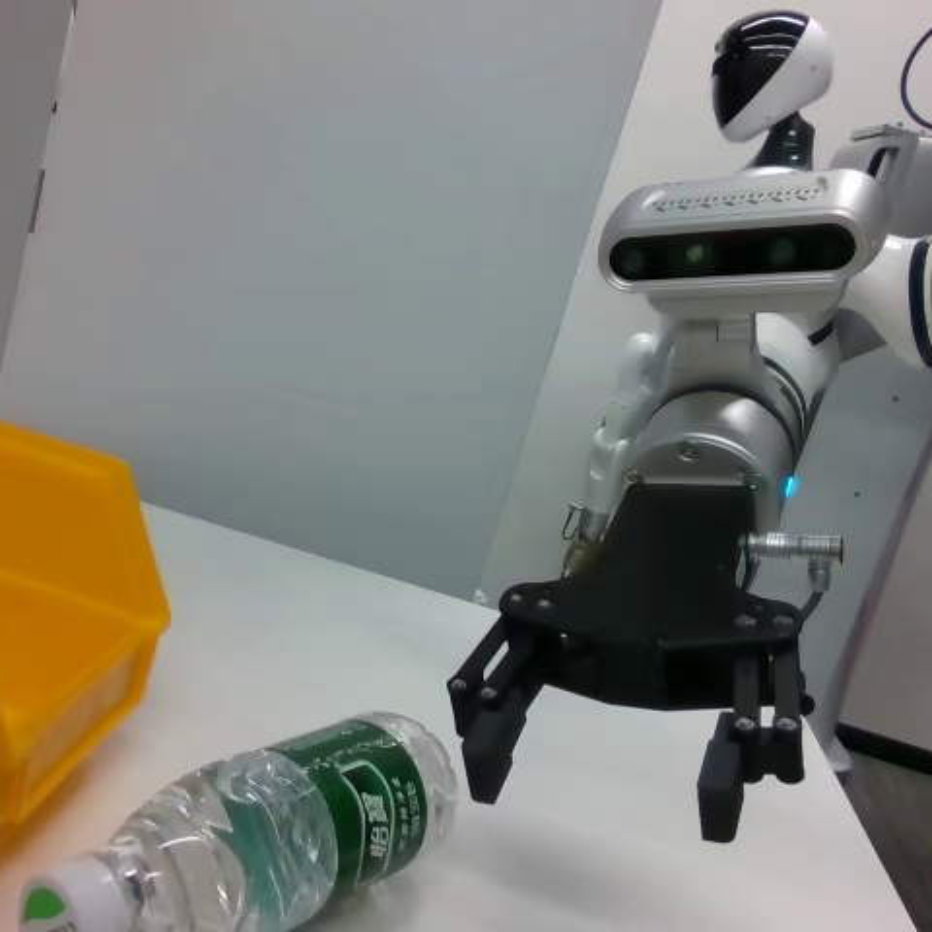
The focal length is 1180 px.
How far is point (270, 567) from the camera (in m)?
0.78
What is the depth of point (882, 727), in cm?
286.8
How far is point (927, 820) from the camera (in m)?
2.66
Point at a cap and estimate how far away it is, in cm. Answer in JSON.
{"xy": [78, 898], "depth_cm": 34.6}
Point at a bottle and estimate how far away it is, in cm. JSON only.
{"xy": [268, 833], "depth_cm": 38.7}
